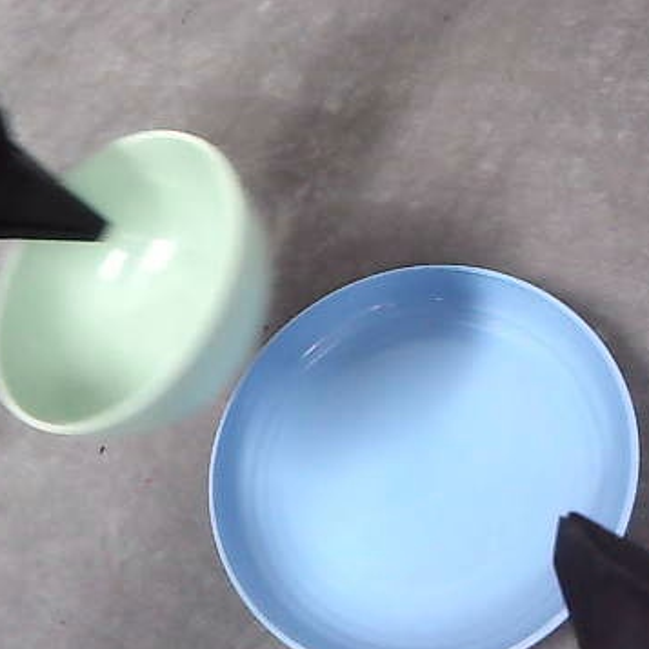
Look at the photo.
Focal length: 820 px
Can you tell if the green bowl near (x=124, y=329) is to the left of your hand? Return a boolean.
True
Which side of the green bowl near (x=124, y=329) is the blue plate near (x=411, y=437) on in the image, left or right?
Right.
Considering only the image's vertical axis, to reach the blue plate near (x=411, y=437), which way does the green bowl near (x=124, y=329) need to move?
Down.
